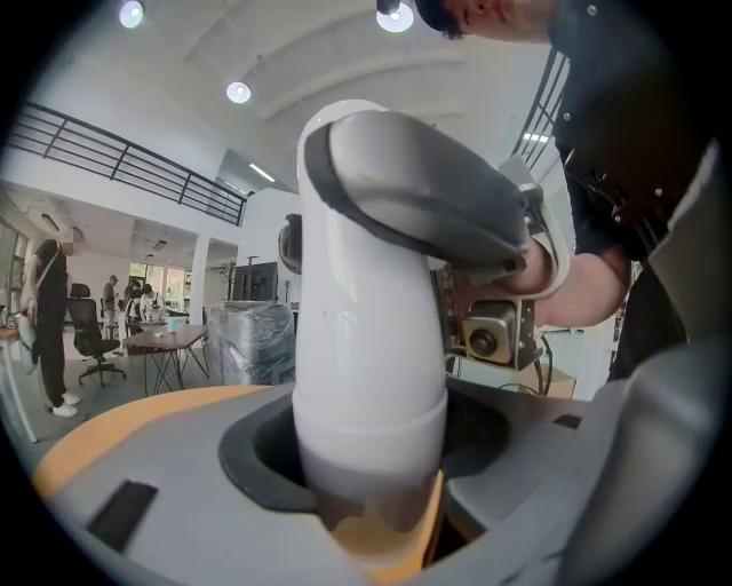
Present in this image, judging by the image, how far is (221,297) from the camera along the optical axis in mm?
6574

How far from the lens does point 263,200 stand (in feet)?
13.964

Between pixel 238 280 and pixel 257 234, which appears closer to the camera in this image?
pixel 238 280

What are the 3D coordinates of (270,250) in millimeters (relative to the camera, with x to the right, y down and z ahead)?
(-2370, -987, 3940)

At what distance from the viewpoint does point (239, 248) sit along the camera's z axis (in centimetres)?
440.7

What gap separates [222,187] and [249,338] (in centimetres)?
554.0

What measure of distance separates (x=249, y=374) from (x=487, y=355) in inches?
68.60

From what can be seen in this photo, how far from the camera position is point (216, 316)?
1382 millimetres

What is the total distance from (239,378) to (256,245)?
12.883 feet

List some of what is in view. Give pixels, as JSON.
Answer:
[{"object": "amber translucent spray bottle", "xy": [383, 540]}]

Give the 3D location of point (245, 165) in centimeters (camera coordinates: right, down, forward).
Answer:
(-458.0, -474.6, 494.0)

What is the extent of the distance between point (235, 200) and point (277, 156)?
2.673m

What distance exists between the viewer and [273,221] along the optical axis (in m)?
4.004

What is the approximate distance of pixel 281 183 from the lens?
237.65 inches

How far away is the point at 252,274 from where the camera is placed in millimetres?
3399

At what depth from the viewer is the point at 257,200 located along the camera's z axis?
4352mm
